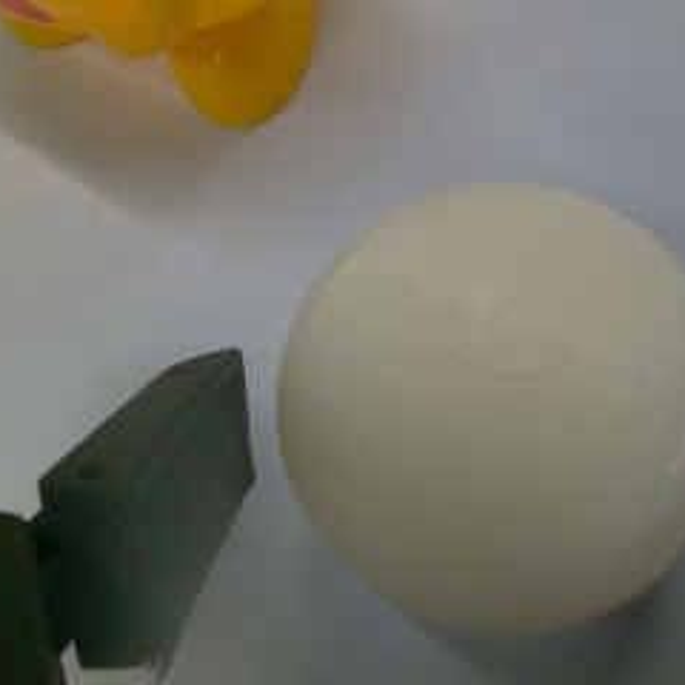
Prompt: how wide is the white ball, more than 10 cm? Return JSON.
Response: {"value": false}

Prompt: Need depth of the white ball from the camera. (Unit: centimetres) Return JSON.
Response: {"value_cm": 8.5}

